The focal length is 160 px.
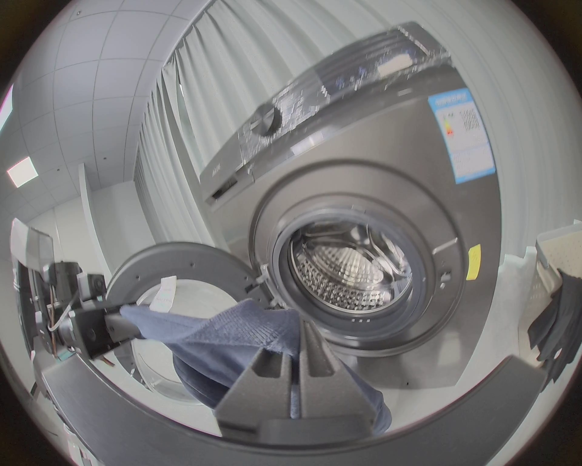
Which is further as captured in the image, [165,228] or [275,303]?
[165,228]

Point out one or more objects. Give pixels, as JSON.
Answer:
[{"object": "black garment", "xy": [558, 327]}, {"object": "cloth", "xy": [237, 346]}]

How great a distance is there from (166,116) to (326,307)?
210.1 cm

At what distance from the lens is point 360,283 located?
0.572 metres

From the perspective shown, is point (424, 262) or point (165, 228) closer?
point (424, 262)

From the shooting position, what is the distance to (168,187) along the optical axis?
1.526 metres

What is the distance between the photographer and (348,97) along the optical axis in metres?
0.163

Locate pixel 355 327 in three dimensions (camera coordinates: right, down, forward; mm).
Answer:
(161, 239, 345)

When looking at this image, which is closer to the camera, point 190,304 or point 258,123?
point 258,123

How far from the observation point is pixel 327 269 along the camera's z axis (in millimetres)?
650

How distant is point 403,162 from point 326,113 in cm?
12.6

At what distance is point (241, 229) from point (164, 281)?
0.725 feet

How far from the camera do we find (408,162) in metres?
0.166

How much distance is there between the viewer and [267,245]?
375 millimetres

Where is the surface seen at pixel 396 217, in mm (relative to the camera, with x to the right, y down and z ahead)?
(156, -22, 207)

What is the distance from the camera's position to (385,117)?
0.157 meters

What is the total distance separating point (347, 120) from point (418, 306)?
32.9 centimetres

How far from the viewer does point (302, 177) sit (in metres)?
0.262
